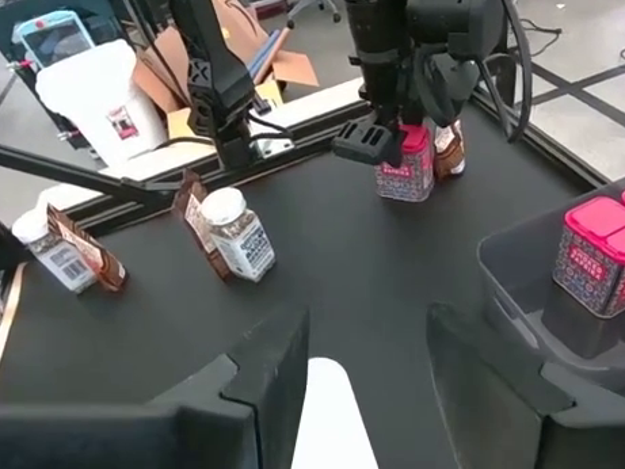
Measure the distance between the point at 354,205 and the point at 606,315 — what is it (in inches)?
11.91

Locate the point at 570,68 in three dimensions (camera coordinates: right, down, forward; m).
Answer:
(1.342, -0.864, 2.222)

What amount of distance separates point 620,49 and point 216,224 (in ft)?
8.733

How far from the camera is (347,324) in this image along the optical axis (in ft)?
1.456

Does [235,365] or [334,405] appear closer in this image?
[235,365]

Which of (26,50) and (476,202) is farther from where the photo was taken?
(26,50)

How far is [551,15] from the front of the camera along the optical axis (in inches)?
106.49

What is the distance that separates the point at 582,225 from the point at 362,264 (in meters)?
0.223

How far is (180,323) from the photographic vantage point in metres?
0.498

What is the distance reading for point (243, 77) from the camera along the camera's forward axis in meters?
0.577

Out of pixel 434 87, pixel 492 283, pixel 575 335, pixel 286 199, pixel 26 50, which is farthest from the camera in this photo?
pixel 26 50

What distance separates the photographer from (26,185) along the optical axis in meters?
2.543

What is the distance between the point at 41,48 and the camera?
232.9 cm

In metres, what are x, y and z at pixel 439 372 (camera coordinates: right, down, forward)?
(0.028, 0.030, 0.094)

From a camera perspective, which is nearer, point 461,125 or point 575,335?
point 575,335

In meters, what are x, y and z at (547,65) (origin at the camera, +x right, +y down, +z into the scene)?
(1.252, -0.899, 2.283)

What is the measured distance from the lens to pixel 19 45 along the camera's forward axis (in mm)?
2304

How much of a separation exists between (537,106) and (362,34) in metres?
2.000

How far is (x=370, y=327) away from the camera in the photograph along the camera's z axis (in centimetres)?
43.5

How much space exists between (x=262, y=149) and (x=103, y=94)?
5.951 feet

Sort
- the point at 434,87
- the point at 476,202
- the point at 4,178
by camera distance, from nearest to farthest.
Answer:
the point at 434,87, the point at 476,202, the point at 4,178

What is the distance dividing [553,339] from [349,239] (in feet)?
0.796

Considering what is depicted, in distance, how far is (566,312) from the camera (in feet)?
1.285
